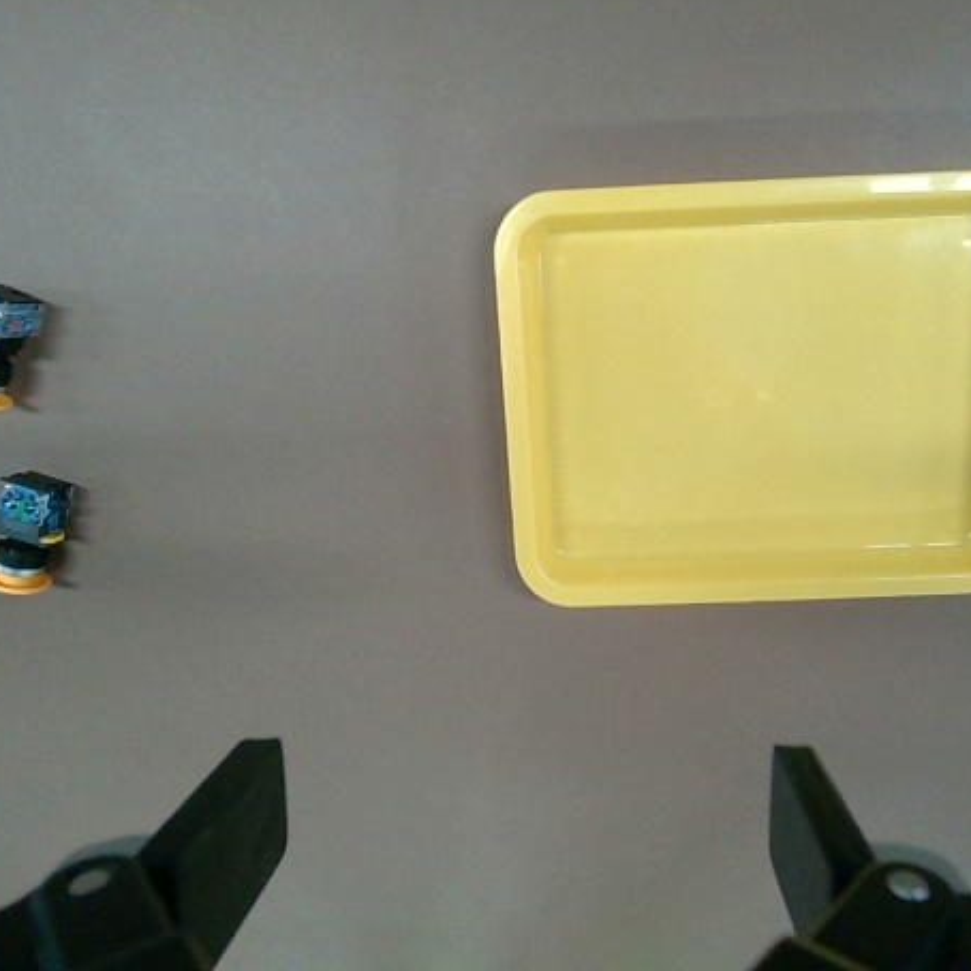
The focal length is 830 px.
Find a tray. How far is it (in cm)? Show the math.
Position in the image: (773, 381)
Endpoints: (770, 183), (785, 597)
Size in the image = √((785 - 770)² + (597 - 183)²) = 414 px
Actual size ≈ 26.2 cm
Distance = focal length × actual size / size in the image = 830 × 26.2 / 414 = 52.5 cm
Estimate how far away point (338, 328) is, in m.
0.54
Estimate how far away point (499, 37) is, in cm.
50.0
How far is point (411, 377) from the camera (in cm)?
54.8
